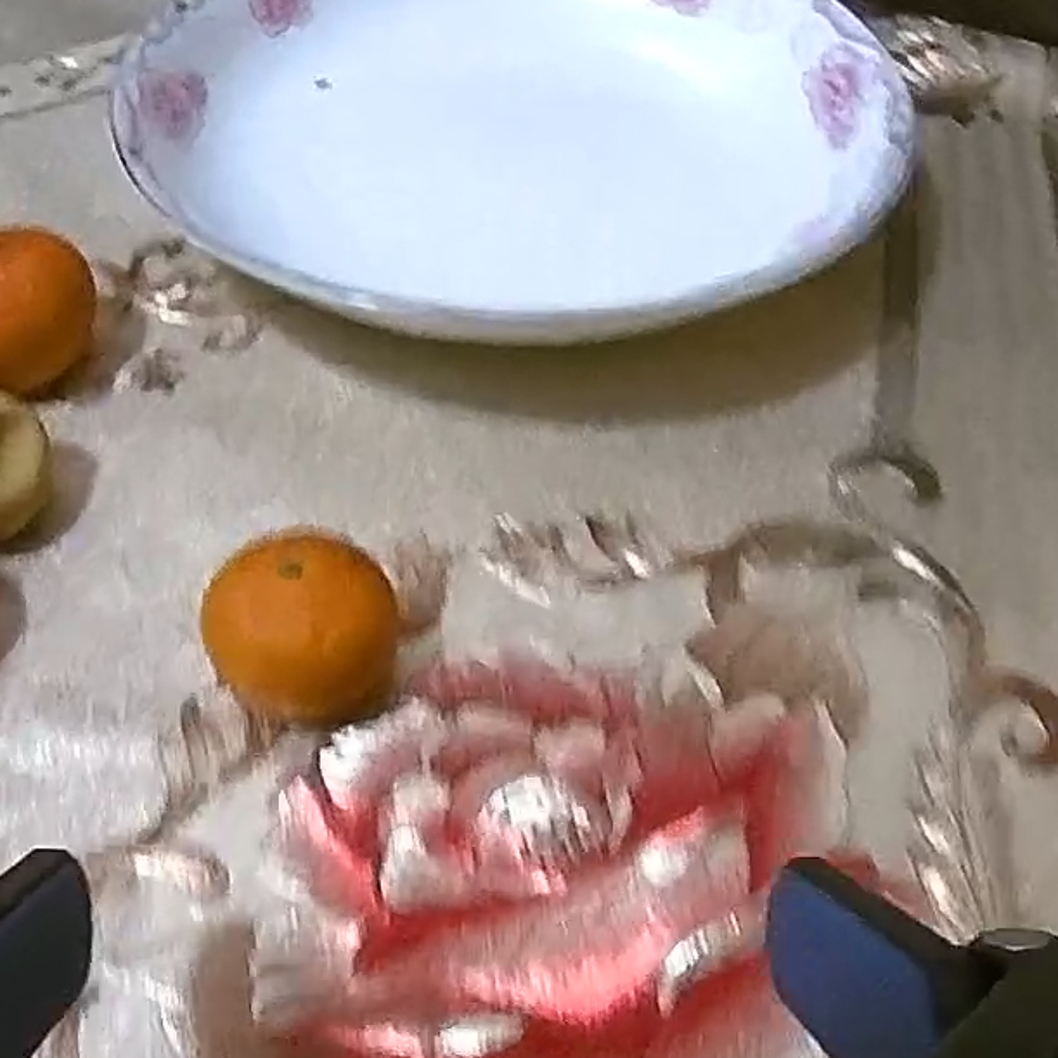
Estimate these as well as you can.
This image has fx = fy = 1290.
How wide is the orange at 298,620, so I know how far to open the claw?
about 3.2 cm

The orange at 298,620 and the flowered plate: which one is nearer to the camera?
the orange

